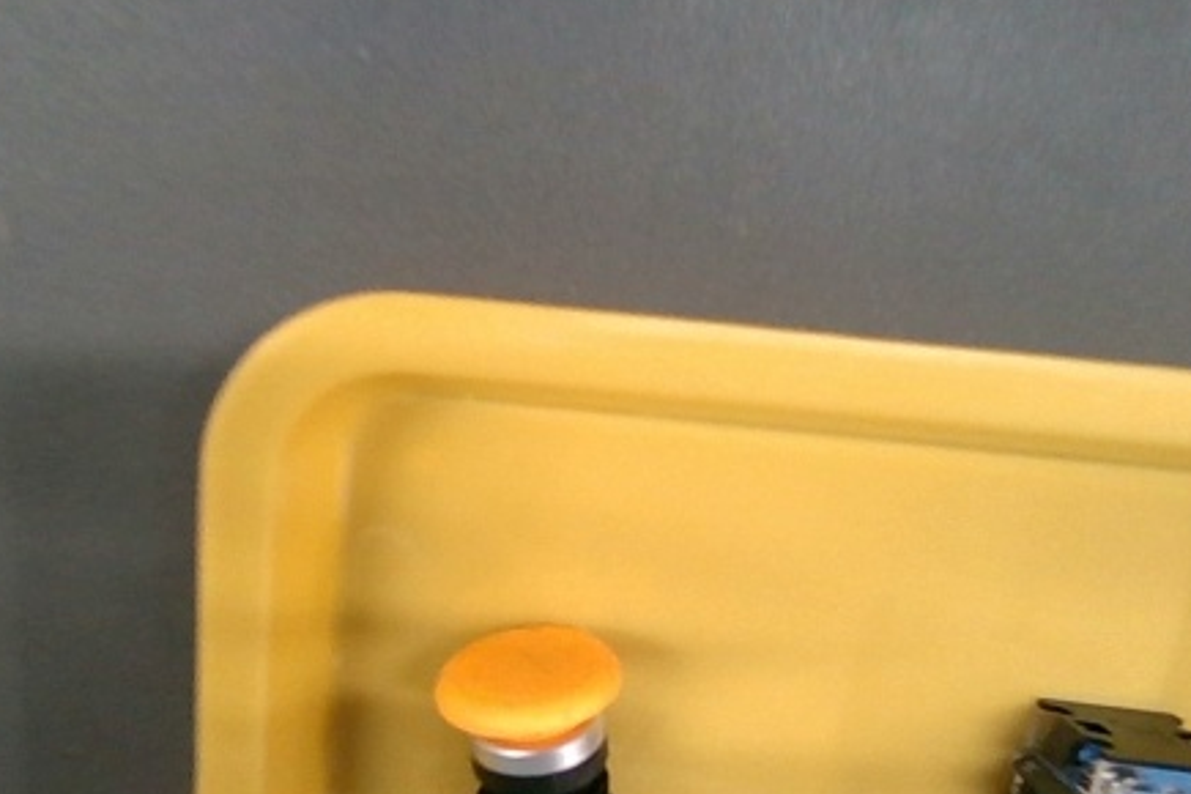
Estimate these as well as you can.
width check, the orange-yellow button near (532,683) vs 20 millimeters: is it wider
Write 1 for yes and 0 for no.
1
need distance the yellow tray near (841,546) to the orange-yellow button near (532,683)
Close to 76 millimeters.
